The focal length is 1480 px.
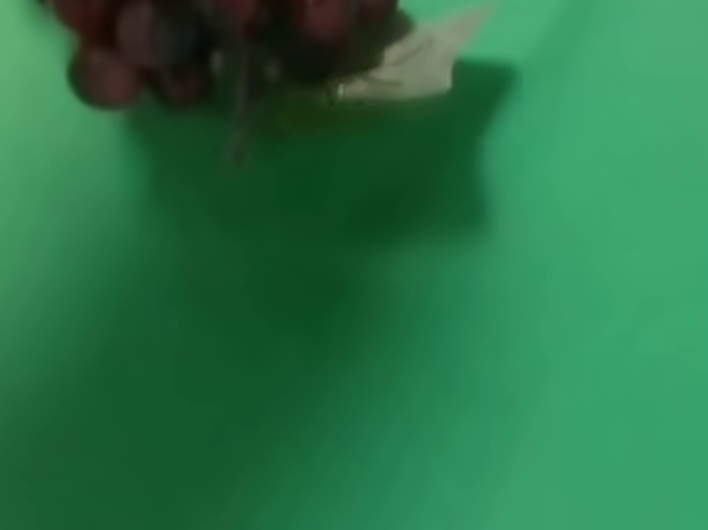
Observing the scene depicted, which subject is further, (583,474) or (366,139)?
(366,139)

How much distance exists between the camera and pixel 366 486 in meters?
0.382

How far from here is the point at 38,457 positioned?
0.389 metres

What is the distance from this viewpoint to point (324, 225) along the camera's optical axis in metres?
0.407

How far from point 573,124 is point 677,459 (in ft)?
0.324

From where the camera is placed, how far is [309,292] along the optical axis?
400mm

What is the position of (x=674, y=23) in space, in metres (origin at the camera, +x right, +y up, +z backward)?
(0.091, 0.069, -0.422)

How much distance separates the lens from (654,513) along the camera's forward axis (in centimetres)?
37.5

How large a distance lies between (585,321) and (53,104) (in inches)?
6.16

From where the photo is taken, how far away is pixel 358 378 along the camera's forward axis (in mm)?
392

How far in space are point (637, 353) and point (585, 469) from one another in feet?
0.114

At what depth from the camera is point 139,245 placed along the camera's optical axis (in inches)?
16.02

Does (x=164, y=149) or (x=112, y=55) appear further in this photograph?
(x=164, y=149)

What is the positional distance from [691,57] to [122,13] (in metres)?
0.157

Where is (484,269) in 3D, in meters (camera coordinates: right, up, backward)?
(0.035, -0.001, -0.400)

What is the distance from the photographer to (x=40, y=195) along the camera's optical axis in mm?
413

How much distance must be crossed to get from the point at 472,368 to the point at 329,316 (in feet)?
0.133

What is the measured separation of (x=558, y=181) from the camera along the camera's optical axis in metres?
0.408

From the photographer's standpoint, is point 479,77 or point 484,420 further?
point 479,77

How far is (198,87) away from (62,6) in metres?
0.037

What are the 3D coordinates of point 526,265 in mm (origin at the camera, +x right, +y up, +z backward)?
(46, 0, -400)
